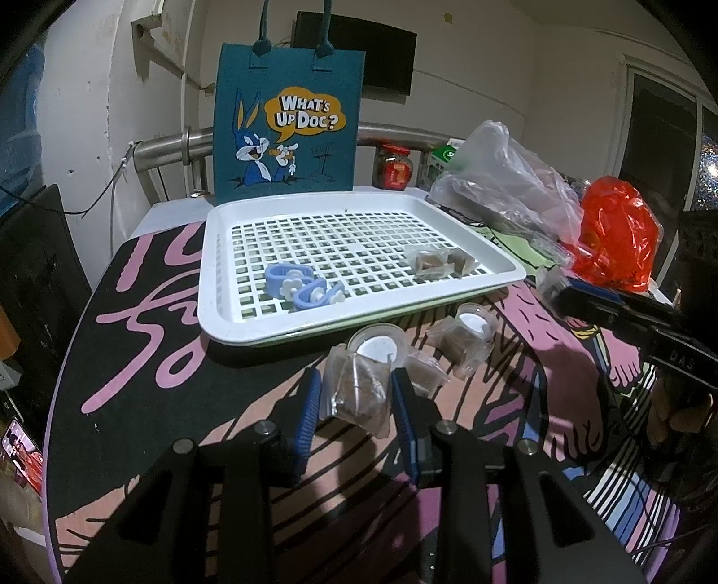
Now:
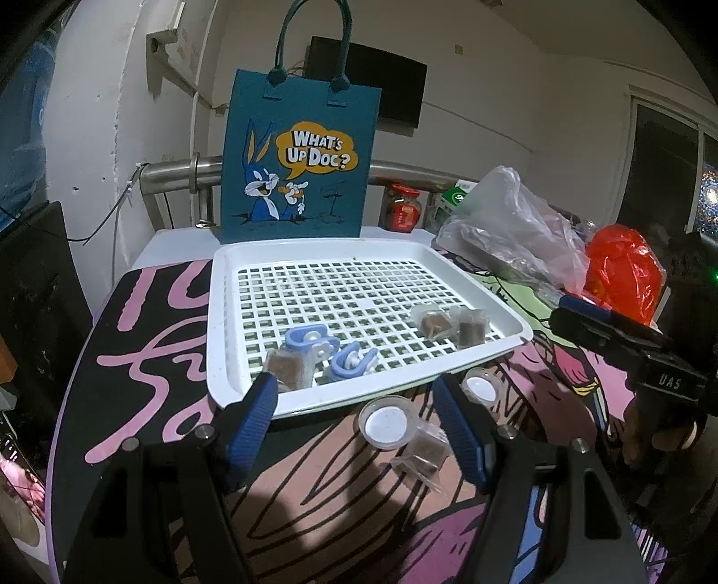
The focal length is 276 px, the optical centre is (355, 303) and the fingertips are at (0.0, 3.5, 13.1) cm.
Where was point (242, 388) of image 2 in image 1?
[233, 323]
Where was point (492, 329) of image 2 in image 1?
[481, 268]
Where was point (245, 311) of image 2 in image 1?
[238, 260]
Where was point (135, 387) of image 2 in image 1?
[132, 337]
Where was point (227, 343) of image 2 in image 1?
[220, 288]
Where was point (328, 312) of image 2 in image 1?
[319, 256]
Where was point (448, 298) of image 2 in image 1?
[440, 243]
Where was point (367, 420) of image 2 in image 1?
[357, 349]
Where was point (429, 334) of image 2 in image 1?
[418, 270]
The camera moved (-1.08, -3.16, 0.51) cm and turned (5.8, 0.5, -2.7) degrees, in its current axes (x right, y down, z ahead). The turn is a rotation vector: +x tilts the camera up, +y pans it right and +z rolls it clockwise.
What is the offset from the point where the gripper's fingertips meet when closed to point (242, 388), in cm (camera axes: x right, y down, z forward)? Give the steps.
Same point in image 1: (233, 323)
Lens distortion: too large to triangulate
Depth ~ 18.2 cm
Right of the camera ~ -8.2 cm
Down from the camera ~ 6.2 cm
From the fingertips = (right, down, depth) - fingertips = (-8.2, 6.2, 18.2) - (0.0, 3.5, 13.1) = (-8.2, 2.7, 5.1) cm
Would closing now pinch that exact spot? no
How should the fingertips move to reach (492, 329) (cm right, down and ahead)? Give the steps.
Same point in image 1: (481, 268)
Lens distortion: too large to triangulate
Depth ~ 30.0 cm
Right of the camera ~ 16.3 cm
Down from the camera ~ 3.1 cm
From the fingertips = (right, down, depth) - fingertips = (16.3, 3.1, 30.0) - (0.0, 3.5, 13.1) = (16.3, -0.4, 16.9) cm
Would closing now pinch that exact spot? no
